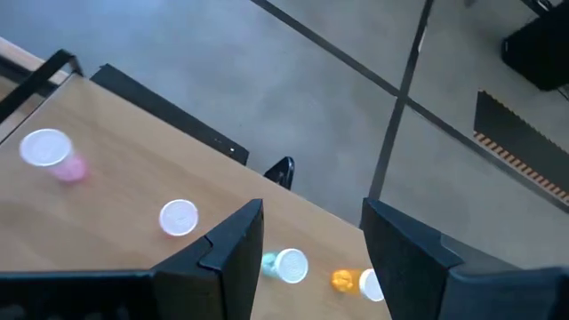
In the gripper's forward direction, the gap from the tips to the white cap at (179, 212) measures 8.7 cm.
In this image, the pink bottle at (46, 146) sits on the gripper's left.
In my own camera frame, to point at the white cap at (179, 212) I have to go down.
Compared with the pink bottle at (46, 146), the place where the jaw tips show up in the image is lower.
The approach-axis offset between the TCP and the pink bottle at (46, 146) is 8.6 cm.
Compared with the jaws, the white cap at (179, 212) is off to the left.
